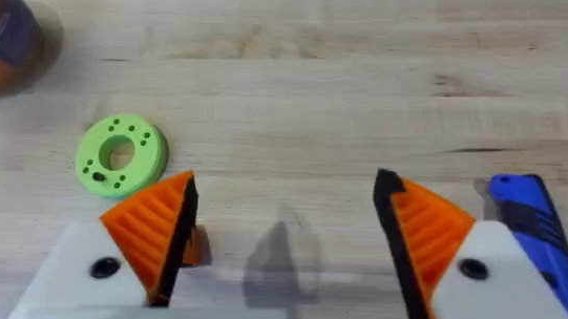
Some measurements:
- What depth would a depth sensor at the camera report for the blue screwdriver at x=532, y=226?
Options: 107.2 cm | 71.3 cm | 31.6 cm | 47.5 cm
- 31.6 cm
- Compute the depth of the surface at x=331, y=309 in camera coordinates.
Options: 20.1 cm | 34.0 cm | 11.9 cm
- 34.0 cm
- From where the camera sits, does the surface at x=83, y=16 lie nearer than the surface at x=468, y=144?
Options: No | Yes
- No
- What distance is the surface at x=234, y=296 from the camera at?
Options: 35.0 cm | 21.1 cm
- 35.0 cm
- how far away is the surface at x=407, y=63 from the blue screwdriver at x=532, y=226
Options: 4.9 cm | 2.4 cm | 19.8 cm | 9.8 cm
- 19.8 cm
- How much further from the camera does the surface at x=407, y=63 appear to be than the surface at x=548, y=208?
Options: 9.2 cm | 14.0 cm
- 9.2 cm
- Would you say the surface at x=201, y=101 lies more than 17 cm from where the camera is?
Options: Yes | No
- Yes
